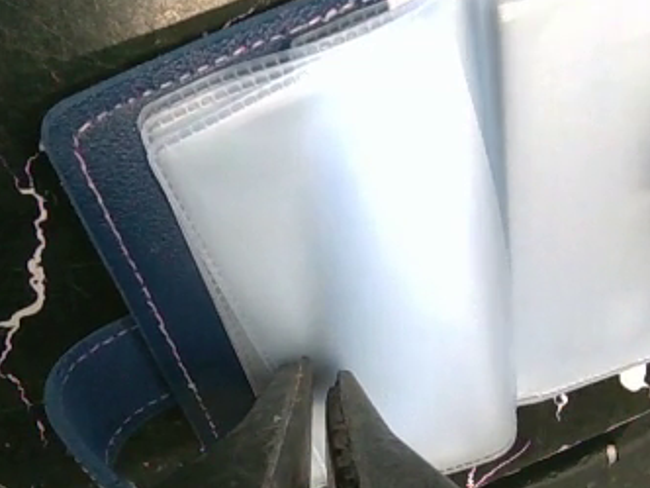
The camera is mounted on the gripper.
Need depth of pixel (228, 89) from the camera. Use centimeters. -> Depth: 11.6 centimeters.
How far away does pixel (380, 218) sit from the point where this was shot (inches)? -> 5.3 inches from the camera.
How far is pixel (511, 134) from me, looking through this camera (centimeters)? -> The depth is 13.6 centimeters.
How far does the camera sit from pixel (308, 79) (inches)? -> The camera is 4.7 inches from pixel (308, 79).
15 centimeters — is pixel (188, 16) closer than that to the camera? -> yes
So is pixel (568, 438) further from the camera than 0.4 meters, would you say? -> no
